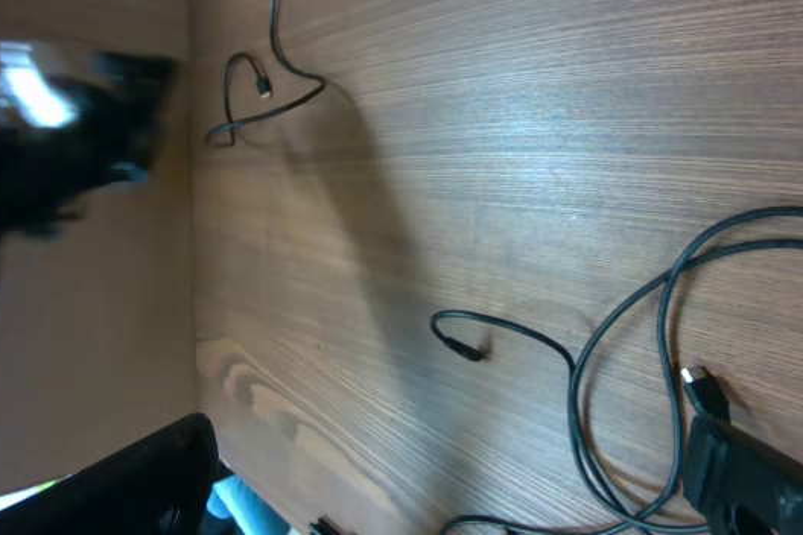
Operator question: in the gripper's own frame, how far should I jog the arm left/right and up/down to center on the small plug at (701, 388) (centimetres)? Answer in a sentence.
To line the gripper up with the small plug at (701, 388) in its own frame, it should move 15.8 centimetres to the right and 13.9 centimetres down.

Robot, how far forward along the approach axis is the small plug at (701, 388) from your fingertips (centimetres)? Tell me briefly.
Approx. 18.7 centimetres.

